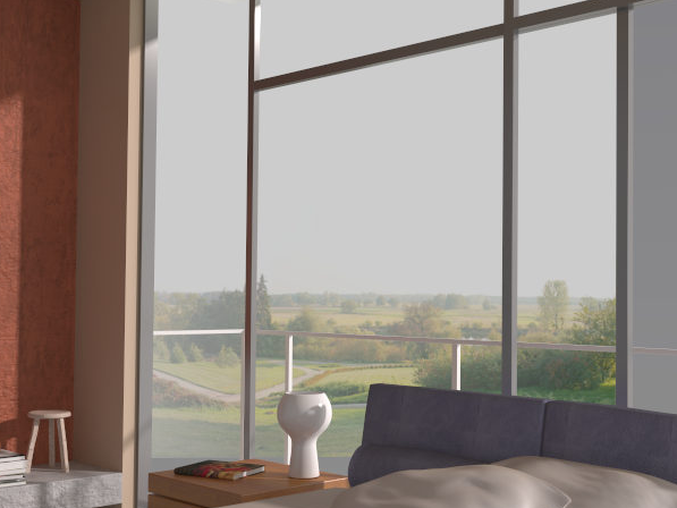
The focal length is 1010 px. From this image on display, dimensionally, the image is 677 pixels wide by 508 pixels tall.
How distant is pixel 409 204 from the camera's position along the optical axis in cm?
2310

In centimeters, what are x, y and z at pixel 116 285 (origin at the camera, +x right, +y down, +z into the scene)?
(-130, 18, 596)

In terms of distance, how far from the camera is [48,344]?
617cm

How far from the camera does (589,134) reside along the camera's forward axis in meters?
23.4

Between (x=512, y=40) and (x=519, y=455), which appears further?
(x=512, y=40)

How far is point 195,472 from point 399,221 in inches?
755

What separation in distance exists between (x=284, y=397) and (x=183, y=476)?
520 mm

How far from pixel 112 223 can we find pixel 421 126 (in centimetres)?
1770

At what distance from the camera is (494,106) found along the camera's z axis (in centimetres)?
2333

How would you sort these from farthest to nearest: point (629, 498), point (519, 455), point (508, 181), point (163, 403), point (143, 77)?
point (163, 403), point (143, 77), point (508, 181), point (519, 455), point (629, 498)

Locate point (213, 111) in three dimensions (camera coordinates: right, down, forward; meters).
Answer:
(-2.81, -3.22, 22.92)

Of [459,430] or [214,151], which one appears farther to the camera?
[214,151]

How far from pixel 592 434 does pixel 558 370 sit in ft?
67.4

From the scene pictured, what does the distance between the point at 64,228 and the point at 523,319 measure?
18.0m

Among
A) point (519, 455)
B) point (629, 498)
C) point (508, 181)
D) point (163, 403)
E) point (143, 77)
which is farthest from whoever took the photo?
point (163, 403)

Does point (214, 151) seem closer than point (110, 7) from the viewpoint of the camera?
No

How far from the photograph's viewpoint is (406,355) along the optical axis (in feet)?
75.3

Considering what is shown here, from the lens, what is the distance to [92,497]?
570 cm

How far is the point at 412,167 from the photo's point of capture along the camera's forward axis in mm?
23133

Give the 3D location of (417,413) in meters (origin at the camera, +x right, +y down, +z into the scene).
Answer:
(0.30, 0.59, 3.74)

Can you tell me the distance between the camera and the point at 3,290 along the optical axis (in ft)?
19.7

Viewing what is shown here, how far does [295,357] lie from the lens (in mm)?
22796

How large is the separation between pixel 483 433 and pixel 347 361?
19.5 meters
